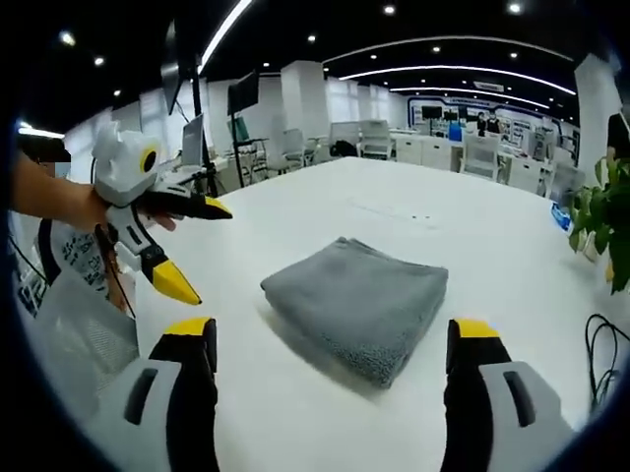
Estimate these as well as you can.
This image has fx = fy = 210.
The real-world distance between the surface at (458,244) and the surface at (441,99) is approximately 7.064 m.
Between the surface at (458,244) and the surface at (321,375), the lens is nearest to the surface at (321,375).
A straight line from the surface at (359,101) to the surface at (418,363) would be 6.874 m long.
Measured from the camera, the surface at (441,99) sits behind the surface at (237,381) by 4.741 m.
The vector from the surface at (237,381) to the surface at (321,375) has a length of 0.092 m.
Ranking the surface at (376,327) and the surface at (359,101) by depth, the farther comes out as the surface at (359,101).
